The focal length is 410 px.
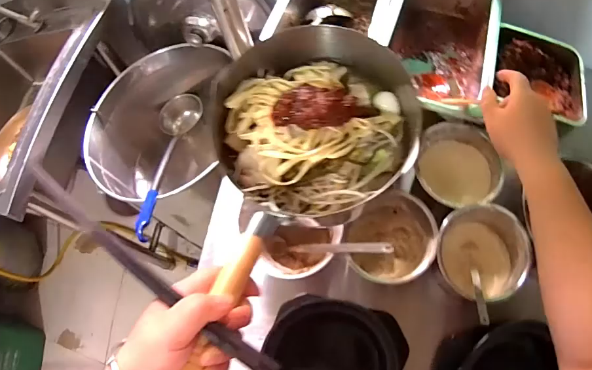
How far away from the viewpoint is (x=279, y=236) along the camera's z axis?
619mm

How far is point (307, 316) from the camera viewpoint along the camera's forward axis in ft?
1.660

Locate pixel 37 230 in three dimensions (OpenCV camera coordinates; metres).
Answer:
(-1.154, 0.143, 1.514)

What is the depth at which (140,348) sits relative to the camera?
0.847 feet

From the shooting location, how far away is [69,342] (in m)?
1.501

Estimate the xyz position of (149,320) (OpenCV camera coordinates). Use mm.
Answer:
(-106, 90, 260)

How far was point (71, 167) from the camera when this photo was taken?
3.129ft

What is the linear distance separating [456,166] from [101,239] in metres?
0.513

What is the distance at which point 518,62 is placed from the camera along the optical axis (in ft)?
1.970

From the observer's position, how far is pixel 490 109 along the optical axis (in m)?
0.382

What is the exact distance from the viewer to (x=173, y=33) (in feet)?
3.392

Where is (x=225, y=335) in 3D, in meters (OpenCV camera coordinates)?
(-0.052, 0.103, 0.268)

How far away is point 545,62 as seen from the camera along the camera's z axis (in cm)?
60.3
